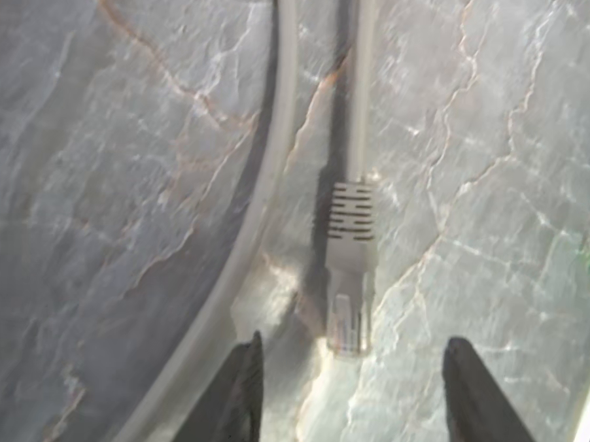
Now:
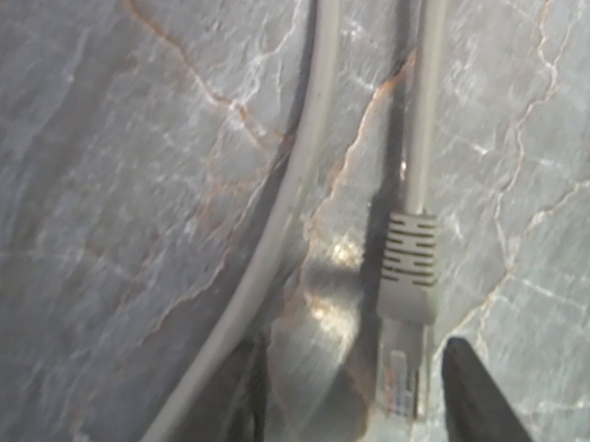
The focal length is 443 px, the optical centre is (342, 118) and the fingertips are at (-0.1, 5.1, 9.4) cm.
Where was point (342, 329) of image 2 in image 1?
[296, 282]
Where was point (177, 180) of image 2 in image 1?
[151, 158]
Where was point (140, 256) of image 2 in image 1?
[120, 223]
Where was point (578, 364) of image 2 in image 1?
[505, 313]
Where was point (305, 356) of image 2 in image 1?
[266, 307]
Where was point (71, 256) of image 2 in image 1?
[60, 224]
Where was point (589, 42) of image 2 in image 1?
[503, 39]
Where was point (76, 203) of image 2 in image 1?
[64, 179]
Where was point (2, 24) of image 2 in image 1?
out of view
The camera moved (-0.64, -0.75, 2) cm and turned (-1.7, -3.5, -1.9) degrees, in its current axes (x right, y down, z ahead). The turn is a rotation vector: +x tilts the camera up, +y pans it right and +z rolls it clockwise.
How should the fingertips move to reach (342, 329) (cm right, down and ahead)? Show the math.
In image 1: (296, 282)
Lens distortion: small
Without the rotation = (296, 282) rotated by (1.7, 3.5, 1.9) degrees = (318, 265)
Disparity in y = 265 - 329 = -64 px
Pixels from centre = 265 - 118 = 147 px
Depth = (focal length · move down - pixels from centre · move ahead) / disparity = (443 · (-0.75) - 147 · 2) / (-64) = (-332.25 - 294) / (-64) = -626.25 / (-64) = 9.8 cm
Right of the camera ≈ 0.0 cm
Down from the camera ≈ 4.4 cm
From the fingertips = (right, down, depth) - fingertips = (0.0, 4.4, 9.8) - (-0.1, 5.1, 9.4) = (0.1, -0.7, 0.4) cm
Between the fingers? maybe
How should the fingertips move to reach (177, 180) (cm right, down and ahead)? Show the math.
In image 1: (151, 158)
Lens distortion: small
Without the rotation = (151, 158) rotated by (1.7, 3.5, 1.9) degrees = (182, 138)
Disparity in y = 138 - 180 = -42 px
Pixels from centre = 138 - 118 = 20 px
Depth = (focal length · move down - pixels from centre · move ahead) / disparity = (443 · (-0.75) - 20 · 2) / (-42) = (-332.25 - 40) / (-42) = -372.25 / (-42) = 8.9 cm
Right of the camera = (x - centre x) · depth / focal length = (177 - 342) · 8.9 / 443 = -3.3 cm
Down from the camera = (y - centre y) · depth / focal length = (180 - 118) · 8.9 / 443 = 1.2 cm
From the fingertips = (right, down, depth) - fingertips = (-3.3, 1.2, 8.9) - (-0.1, 5.1, 9.4) = (-3.2, -3.9, -0.5) cm
Between the fingers? no
